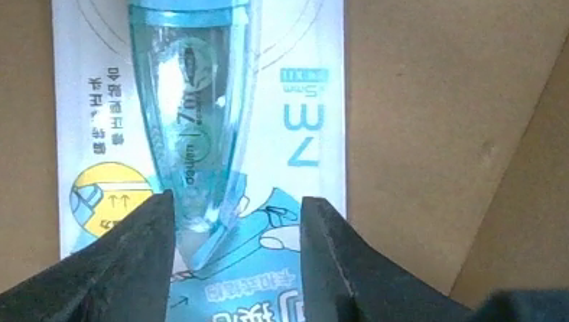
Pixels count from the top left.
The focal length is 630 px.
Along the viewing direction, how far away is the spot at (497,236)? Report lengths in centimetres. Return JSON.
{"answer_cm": 17.0}

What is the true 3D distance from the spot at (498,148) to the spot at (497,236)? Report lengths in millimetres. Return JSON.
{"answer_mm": 24}

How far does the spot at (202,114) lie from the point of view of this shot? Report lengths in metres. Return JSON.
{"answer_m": 0.158}

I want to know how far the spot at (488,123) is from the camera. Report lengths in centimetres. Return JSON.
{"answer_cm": 17.0}

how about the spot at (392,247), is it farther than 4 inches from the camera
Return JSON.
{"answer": true}

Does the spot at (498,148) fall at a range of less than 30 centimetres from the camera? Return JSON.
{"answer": true}

